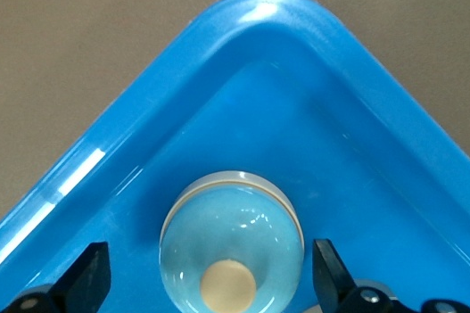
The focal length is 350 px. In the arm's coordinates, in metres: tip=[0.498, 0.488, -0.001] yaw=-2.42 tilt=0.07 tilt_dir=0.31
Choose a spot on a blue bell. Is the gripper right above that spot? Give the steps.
Blue bell: at (230, 256)
Going straight down, the gripper lands at: (211, 246)
Offset right in the image ≈ 0.012 m
Offset up in the image ≈ 0.015 m (measured parallel to the ground, though from here the point appears below the landing spot)
Image right, in the arm's axes = (cos(yaw), sin(yaw)) = (cos(-2.42), sin(-2.42)) = (-0.751, -0.661)
Image up, in the arm's axes = (-sin(yaw), cos(yaw)) = (0.661, -0.751)
Move = offset right × image right + offset up × image up = 0.012 × (-0.751, -0.661) + 0.015 × (0.661, -0.751) = (0.001, -0.019) m
Target = tip + move = (0.498, 0.488) + (0.001, -0.019) = (0.499, 0.469) m
Distance to move = √(0.001² + (-0.019)²) = 0.019 m
Lined up (within 0.02 m)? 0.019 < 0.02, so yes
